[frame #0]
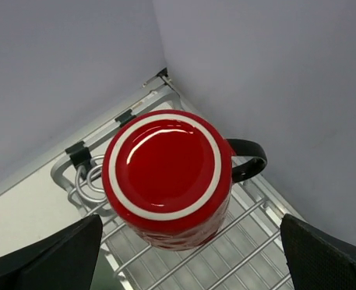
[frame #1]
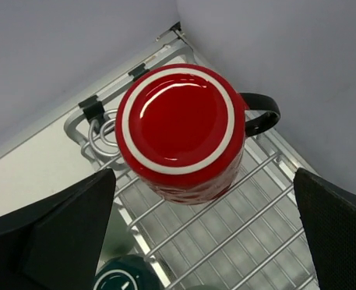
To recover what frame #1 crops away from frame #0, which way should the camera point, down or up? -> Up.
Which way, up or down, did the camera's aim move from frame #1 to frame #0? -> Up.
